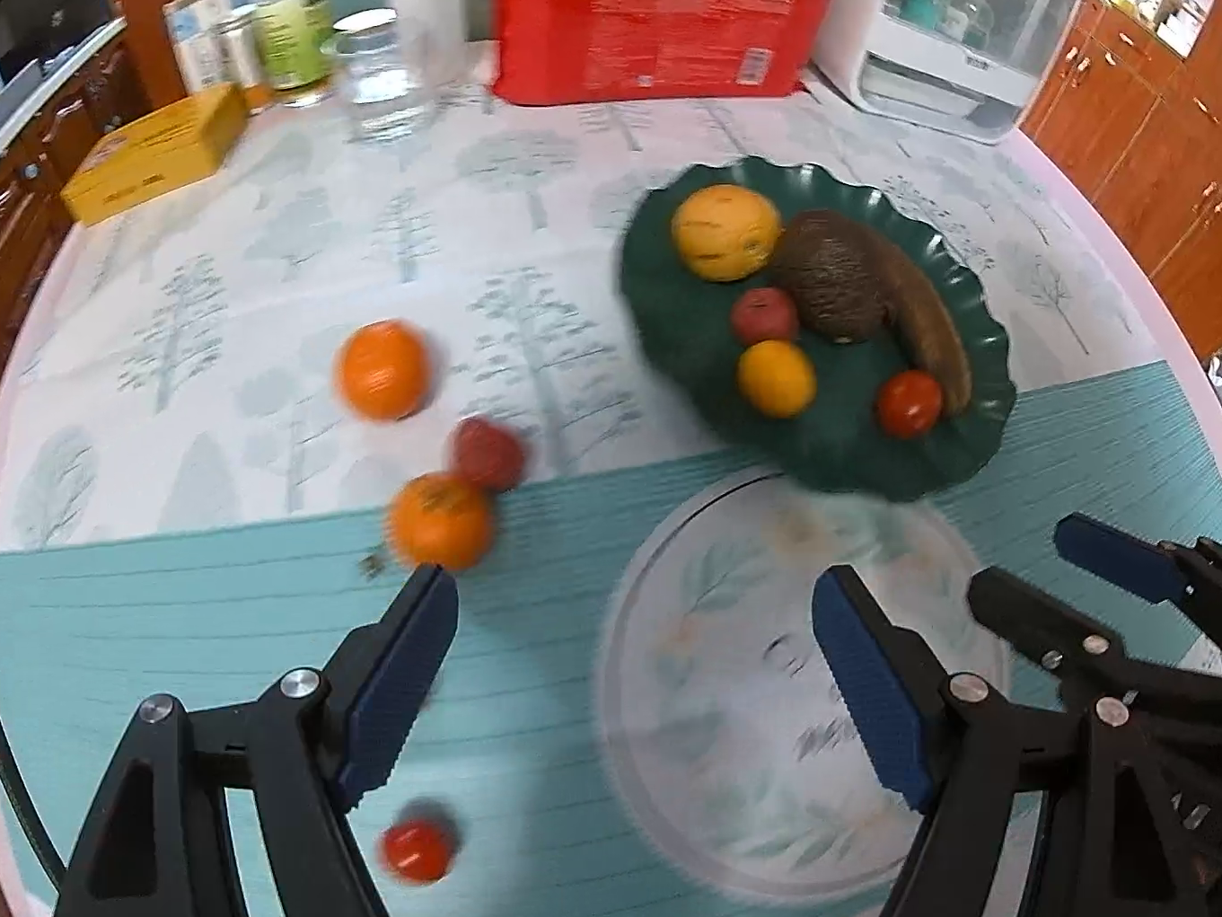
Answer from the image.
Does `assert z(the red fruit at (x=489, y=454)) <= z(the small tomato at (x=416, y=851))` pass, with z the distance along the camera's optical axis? No
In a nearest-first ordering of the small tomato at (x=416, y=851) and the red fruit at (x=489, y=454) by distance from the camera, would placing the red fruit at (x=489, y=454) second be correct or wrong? Correct
